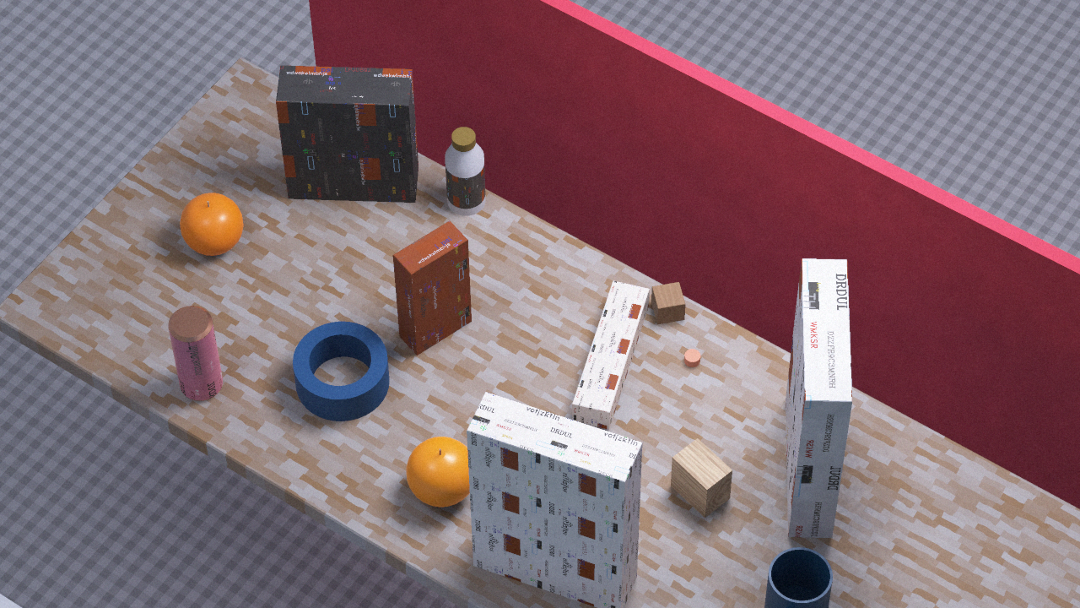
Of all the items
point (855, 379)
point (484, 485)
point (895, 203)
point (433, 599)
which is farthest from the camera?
point (433, 599)

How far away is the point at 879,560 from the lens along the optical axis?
335.2cm

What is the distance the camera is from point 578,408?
3.441 meters

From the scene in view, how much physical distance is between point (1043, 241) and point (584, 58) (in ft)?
2.122

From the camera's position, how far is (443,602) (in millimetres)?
4110

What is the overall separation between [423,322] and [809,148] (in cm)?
51.9

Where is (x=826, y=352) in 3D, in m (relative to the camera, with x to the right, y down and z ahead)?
(0.319, 0.054, 3.171)

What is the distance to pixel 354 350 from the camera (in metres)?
3.511

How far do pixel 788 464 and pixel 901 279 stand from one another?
321mm

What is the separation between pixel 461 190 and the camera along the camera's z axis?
11.847 feet

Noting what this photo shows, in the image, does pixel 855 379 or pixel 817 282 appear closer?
pixel 817 282

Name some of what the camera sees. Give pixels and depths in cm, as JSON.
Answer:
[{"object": "box", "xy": [553, 502], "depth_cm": 316.3}]

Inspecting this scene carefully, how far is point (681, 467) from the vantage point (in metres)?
3.358

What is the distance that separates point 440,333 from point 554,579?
388 millimetres

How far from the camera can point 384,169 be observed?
3612 millimetres

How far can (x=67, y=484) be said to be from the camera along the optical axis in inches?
166.61

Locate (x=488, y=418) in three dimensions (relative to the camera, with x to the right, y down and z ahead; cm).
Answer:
(-5.7, 12.6, 312.2)

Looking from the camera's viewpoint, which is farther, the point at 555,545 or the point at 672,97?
the point at 672,97
